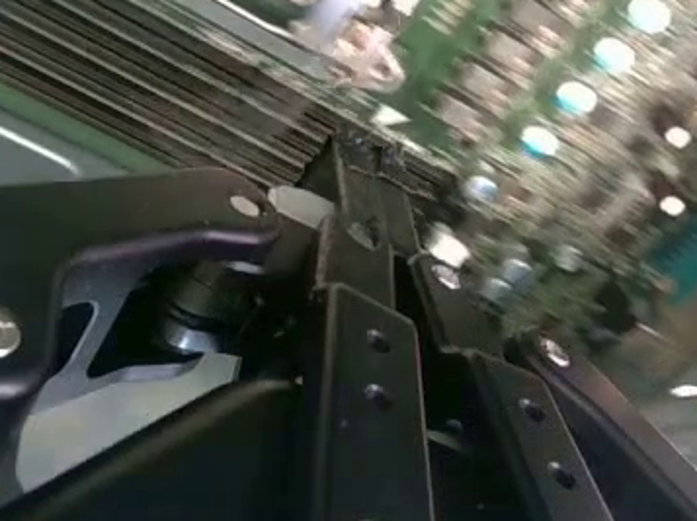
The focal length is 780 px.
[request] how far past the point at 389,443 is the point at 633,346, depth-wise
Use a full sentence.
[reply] Subtracting the depth of the point at 389,443 from that of the point at 633,346 gives 154 millimetres.
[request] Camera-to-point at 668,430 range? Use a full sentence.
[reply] The point at 668,430 has a depth from the camera of 205 millimetres.
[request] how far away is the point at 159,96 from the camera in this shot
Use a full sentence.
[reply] From the viewpoint of this photo, the point at 159,96 is 205 millimetres away.
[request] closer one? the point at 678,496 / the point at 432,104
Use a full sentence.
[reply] Between the point at 678,496 and the point at 432,104, the one closer to the camera is the point at 678,496.
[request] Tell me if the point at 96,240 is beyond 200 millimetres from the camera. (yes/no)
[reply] No
